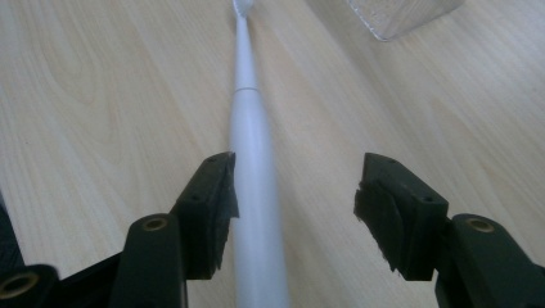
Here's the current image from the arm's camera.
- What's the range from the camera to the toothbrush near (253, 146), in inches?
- 5.9 in
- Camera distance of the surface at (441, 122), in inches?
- 7.0 in
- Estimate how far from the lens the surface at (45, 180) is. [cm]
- 16.0 cm
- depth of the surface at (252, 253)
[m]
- 0.135 m
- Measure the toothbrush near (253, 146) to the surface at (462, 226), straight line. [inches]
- 4.0 in
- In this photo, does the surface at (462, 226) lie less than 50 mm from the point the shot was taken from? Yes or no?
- No
